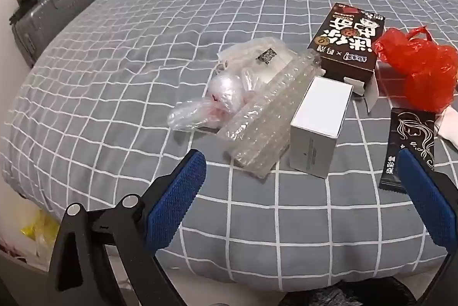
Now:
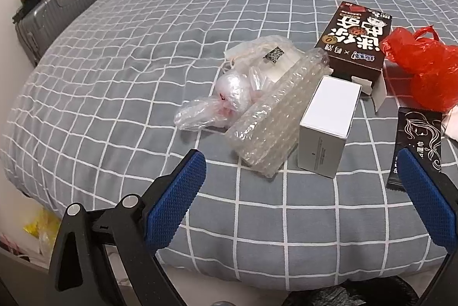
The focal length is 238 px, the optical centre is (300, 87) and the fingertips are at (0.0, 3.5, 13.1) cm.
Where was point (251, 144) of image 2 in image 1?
[243, 144]
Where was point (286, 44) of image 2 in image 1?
[279, 45]
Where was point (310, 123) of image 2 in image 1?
[301, 123]
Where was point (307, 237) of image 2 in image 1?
[299, 237]
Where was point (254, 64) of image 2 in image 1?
[247, 65]
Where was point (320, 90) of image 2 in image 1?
[311, 91]
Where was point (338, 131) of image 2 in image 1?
[328, 131]
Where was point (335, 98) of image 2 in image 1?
[326, 98]
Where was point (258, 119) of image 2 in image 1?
[250, 120]
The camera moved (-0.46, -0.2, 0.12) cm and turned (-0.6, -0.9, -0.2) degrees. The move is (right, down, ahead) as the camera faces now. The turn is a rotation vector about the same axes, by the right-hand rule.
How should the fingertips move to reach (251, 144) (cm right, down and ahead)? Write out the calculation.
Match in image 1: (243, 144)
Lens distortion: small
Corrected for the turn = (243, 144) rotated by (0.6, 0.9, 0.2) degrees = (247, 141)
Shift in x = 247 − 251 = -4 px, too small to triangulate
Estimated depth ≈ 19.9 cm
Right of the camera ≈ -4.3 cm
Down from the camera ≈ 4.9 cm
Offset = (right, down, depth) − fingertips = (-4.3, 4.9, 19.9) − (0.0, 3.5, 13.1) = (-4.3, 1.4, 6.8) cm
Between the fingers? no
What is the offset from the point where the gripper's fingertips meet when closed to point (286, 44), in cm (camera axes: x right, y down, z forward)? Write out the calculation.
Match in image 1: (279, 45)
Lens distortion: small
Corrected for the turn = (279, 45) rotated by (0.6, 0.9, 0.2) degrees = (283, 42)
Shift in x = 283 − 286 = -3 px, too small to triangulate
Estimated depth ≈ 33.1 cm
Right of the camera = (x − centre x) × depth ÷ focal length = (286 − 300) × 33.1 ÷ 238 = -1.9 cm
Down from the camera = (y − centre y) × depth ÷ focal length = (44 − 87) × 33.1 ÷ 238 = -6.0 cm
Offset = (right, down, depth) − fingertips = (-1.9, -6.0, 33.1) − (0.0, 3.5, 13.1) = (-1.9, -9.5, 20.0) cm
Between the fingers? no
